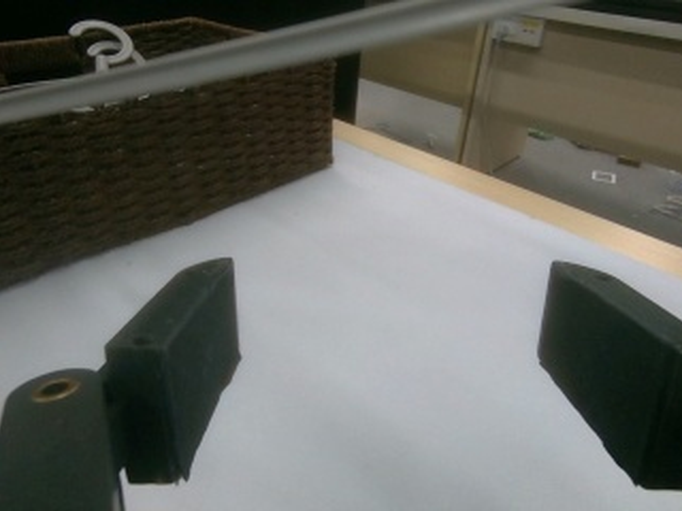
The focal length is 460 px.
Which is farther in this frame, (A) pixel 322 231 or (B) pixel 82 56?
(B) pixel 82 56

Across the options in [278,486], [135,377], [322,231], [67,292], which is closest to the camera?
[135,377]

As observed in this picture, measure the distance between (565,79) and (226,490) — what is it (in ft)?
5.38

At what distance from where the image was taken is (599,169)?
7.055ft

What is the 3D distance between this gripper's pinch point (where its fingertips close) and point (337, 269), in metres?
0.25

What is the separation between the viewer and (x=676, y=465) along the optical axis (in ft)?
0.23

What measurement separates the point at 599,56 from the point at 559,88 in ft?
0.49

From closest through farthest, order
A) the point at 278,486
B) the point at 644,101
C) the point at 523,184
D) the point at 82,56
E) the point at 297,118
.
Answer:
the point at 278,486 < the point at 297,118 < the point at 82,56 < the point at 644,101 < the point at 523,184

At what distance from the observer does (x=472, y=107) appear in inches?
68.39

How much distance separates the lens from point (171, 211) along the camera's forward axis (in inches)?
15.47

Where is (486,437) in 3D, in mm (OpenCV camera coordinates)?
(78, 98, 246)

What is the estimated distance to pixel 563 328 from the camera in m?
0.09

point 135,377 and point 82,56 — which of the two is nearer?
point 135,377

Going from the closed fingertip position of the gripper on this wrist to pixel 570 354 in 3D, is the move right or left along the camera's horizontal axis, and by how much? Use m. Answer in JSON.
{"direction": "right", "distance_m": 0.036}

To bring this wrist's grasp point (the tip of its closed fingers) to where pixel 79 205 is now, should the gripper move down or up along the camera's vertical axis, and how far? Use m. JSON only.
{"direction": "up", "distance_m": 0.043}

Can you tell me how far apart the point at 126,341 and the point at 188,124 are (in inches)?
13.42

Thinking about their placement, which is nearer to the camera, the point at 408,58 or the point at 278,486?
the point at 278,486

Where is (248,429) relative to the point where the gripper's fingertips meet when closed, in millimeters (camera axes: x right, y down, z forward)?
(-59, 86, 134)

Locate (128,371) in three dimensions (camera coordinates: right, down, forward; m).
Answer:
(-0.031, 0.017, 0.067)

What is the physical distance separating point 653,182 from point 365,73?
54.23 inches

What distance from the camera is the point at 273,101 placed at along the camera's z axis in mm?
426

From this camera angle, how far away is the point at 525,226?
42.5 centimetres

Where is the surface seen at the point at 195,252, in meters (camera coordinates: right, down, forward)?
(-0.118, -0.003, 0.377)

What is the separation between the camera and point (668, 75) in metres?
1.30

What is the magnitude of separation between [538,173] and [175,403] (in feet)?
7.40

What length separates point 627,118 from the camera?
1419 millimetres

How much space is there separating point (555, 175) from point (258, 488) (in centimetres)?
217.0
